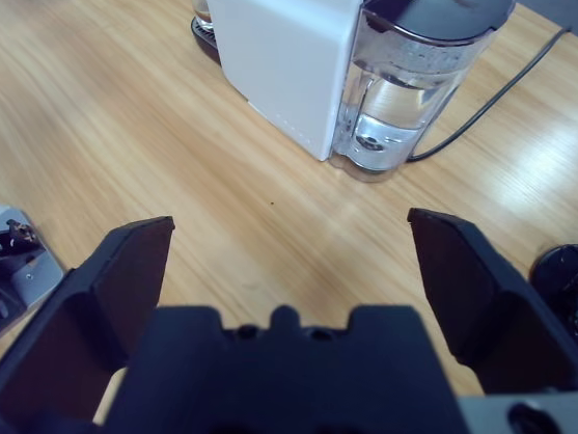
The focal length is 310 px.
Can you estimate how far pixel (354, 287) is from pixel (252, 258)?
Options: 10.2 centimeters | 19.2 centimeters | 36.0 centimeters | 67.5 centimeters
10.2 centimeters
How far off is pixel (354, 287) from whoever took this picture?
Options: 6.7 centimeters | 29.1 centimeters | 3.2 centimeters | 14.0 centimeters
29.1 centimeters
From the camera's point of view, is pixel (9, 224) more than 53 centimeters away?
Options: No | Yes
No
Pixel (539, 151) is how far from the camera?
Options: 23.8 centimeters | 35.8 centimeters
35.8 centimeters
